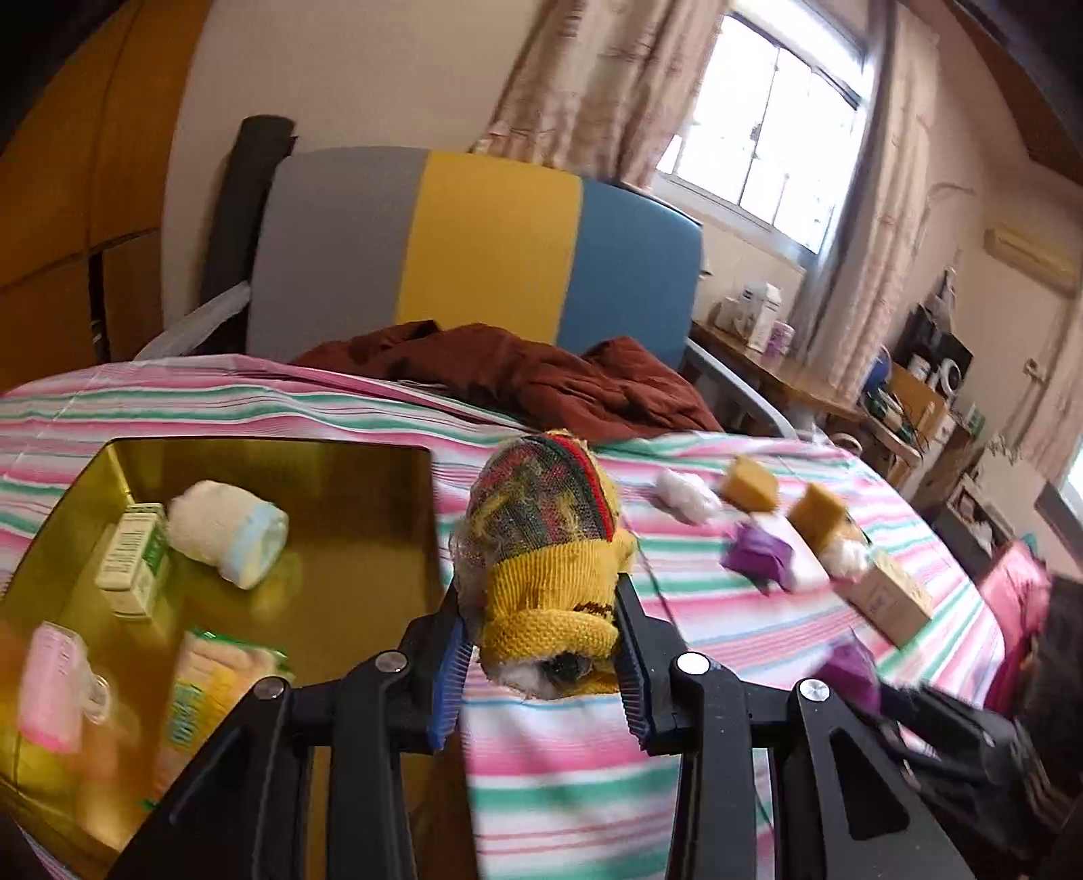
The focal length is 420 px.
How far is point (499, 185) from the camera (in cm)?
78.7
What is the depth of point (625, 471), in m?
0.412
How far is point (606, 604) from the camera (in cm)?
9.0
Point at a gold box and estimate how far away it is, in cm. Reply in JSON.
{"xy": [380, 474], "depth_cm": 26.7}
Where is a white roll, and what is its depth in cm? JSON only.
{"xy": [227, 532], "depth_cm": 18.7}
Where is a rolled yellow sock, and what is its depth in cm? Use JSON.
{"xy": [549, 562], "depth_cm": 8.8}
